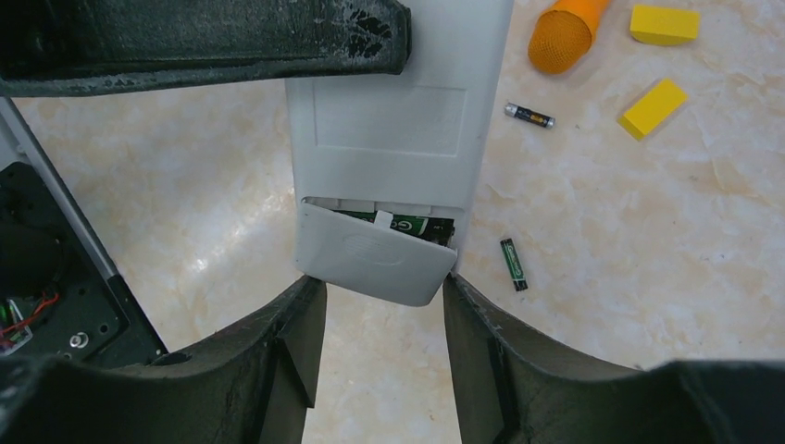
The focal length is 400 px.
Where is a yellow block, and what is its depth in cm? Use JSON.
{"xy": [661, 102], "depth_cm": 32.7}
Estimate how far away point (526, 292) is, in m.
0.324
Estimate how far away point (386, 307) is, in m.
0.333
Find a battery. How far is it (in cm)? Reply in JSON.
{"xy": [508, 247], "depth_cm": 32.3}
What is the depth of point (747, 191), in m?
0.321
